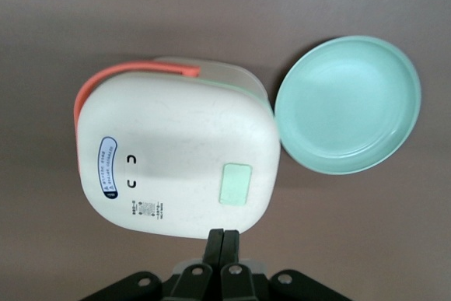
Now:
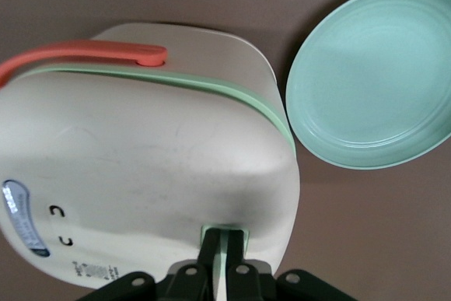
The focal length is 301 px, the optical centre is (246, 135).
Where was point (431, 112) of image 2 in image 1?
[383, 129]
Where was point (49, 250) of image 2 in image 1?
[118, 192]
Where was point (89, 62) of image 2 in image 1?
[158, 70]
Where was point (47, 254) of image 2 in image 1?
[115, 196]
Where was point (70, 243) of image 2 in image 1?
[134, 185]
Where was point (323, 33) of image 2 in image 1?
[301, 69]
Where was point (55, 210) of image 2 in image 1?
[130, 158]
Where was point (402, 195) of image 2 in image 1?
[369, 201]
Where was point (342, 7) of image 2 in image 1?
[313, 51]
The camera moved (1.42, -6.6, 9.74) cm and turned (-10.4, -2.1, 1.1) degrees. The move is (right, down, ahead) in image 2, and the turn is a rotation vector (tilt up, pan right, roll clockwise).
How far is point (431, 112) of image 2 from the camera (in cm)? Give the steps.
Same point in image 1: (383, 129)
Lens distortion: small
Corrected for the turn = (383, 129) rotated by (10.4, 2.1, -1.1) degrees = (399, 70)
Disparity in y = 70 - 112 = -42 px
Pixels from centre = 70 - 135 = -65 px
Depth = (focal length * move down - pixels from centre * move ahead) / disparity = (301 * (-6.6) - (-65) * 9.74) / (-42) = (-1986.6 - (-633.1)) / (-42) = -1353.5 / (-42) = 32.2 cm
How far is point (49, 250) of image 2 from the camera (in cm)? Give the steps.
Same point in image 1: (118, 192)
Lens distortion: small
Corrected for the turn = (118, 192) rotated by (10.4, 2.1, -1.1) degrees = (134, 139)
Disparity in y = 139 - 250 = -111 px
Pixels from centre = 139 - 135 = 4 px
Depth = (focal length * move down - pixels from centre * move ahead) / disparity = (301 * (-6.6) - 4 * 9.74) / (-111) = (-1986.6 - 38.96) / (-111) = -2025.56 / (-111) = 18.2 cm
